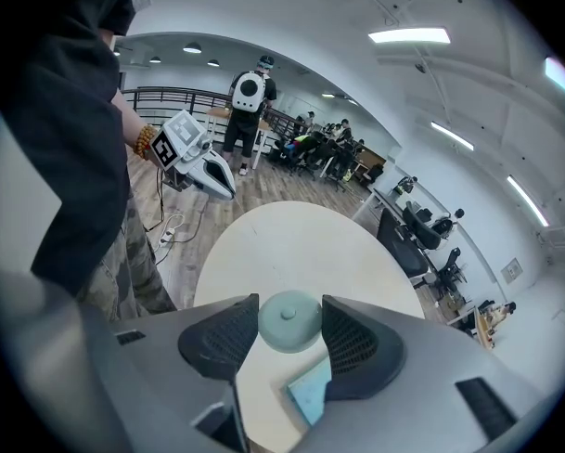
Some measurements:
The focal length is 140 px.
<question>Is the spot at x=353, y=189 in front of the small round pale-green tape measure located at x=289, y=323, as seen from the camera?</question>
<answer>nope</answer>
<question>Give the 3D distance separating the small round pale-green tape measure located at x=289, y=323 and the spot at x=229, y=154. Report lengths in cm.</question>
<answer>around 219.4 cm</answer>
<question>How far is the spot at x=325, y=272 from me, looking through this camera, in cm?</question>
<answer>around 45.1 cm</answer>
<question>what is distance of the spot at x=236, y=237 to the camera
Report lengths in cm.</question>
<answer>around 41.7 cm</answer>
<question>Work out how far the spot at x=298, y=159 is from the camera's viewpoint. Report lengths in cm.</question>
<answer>around 265.7 cm</answer>
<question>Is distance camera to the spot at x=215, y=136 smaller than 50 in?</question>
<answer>nope</answer>
